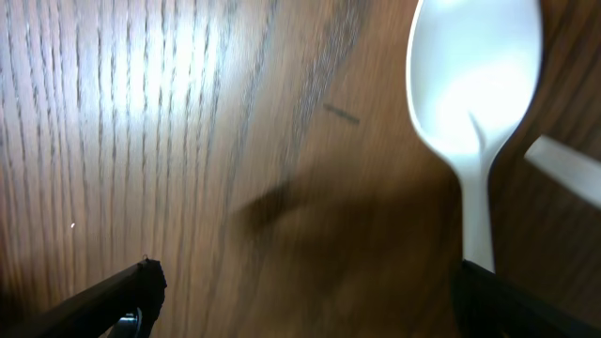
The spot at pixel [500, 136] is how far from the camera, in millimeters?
103 millimeters
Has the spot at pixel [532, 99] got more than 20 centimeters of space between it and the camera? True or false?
False
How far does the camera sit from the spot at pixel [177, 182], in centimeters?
12.1 centimeters
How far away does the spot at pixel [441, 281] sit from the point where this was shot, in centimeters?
12.8 centimeters
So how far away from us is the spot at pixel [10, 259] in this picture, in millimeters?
141 millimeters
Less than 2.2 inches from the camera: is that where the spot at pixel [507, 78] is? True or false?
False
